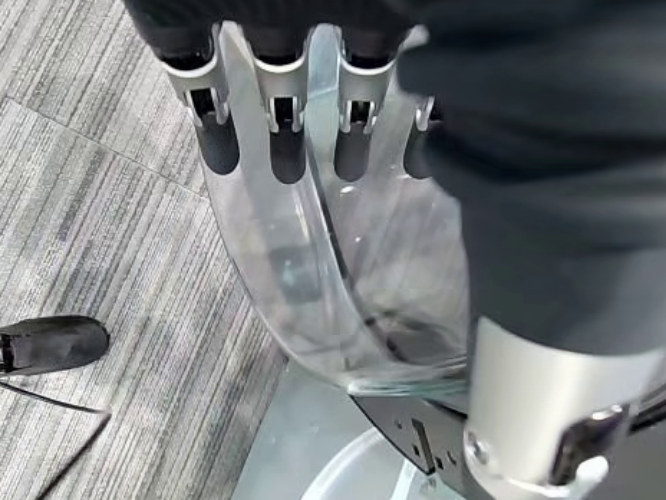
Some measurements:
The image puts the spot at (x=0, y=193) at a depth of 51 centimetres.
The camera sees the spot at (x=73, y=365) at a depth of 52 centimetres.
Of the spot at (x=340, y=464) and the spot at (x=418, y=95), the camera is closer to the spot at (x=418, y=95).
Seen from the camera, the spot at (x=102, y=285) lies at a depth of 54 centimetres.
